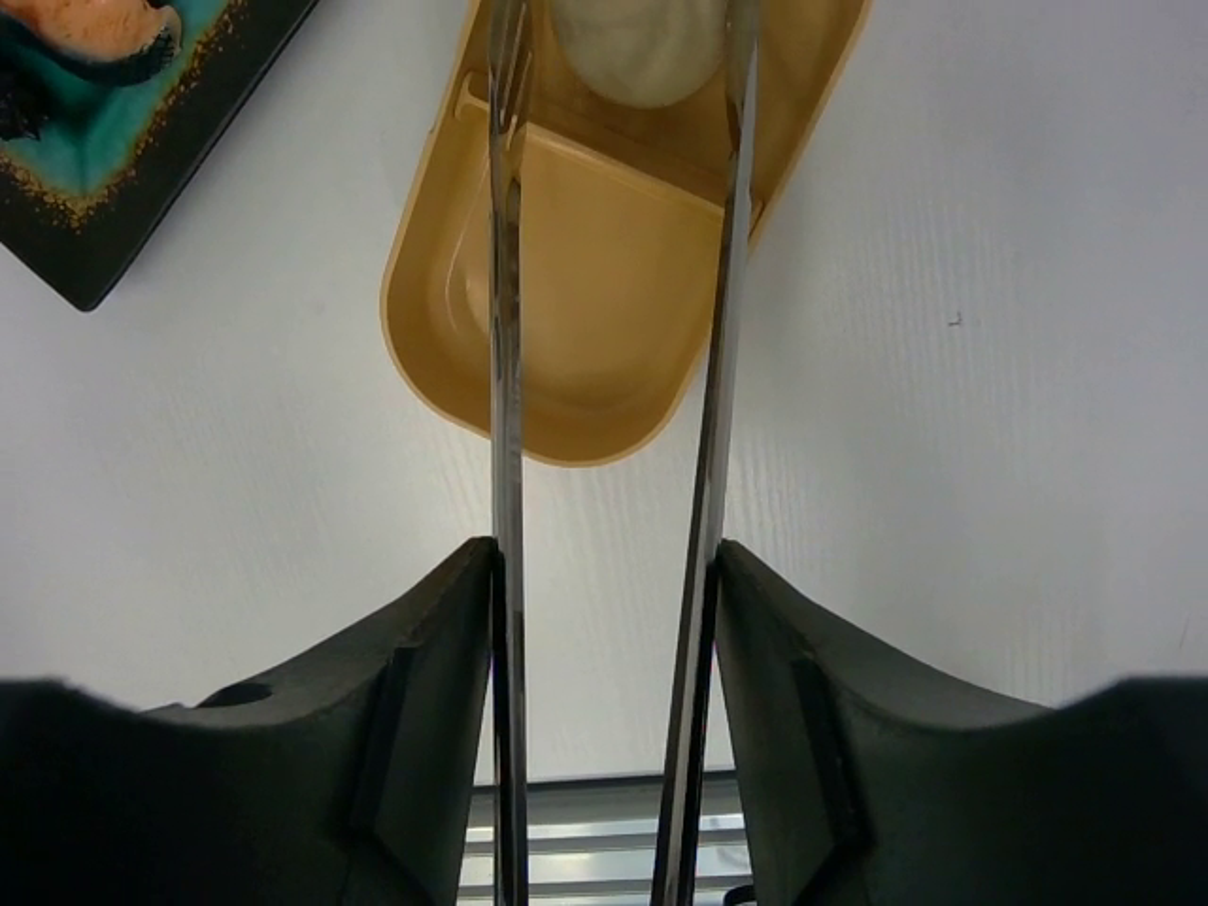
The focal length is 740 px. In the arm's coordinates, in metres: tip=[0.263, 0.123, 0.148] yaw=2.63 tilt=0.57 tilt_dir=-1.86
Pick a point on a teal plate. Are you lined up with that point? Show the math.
Teal plate: at (85, 193)
Spot straight below the gripper: (647, 424)
Gap right in the image ≈ -0.206 m
Gap up in the image ≈ 0.076 m
Image right, in the arm's axes = (cos(yaw), sin(yaw)) = (cos(2.63), sin(2.63)) = (-0.872, 0.490)
Image up, in the arm's axes = (-sin(yaw), cos(yaw)) = (-0.490, -0.872)
Move = gap right × image right + gap up × image up = -0.206 × (-0.872, 0.490) + 0.076 × (-0.490, -0.872) = (0.142, -0.167) m
Target = tip + move = (0.263, 0.123) + (0.142, -0.167) = (0.405, -0.044) m
Length of the move = √(0.142² + (-0.167)²) = 0.219 m
Lined up (within 0.02 m)? 0.219 ≥ 0.02, so no
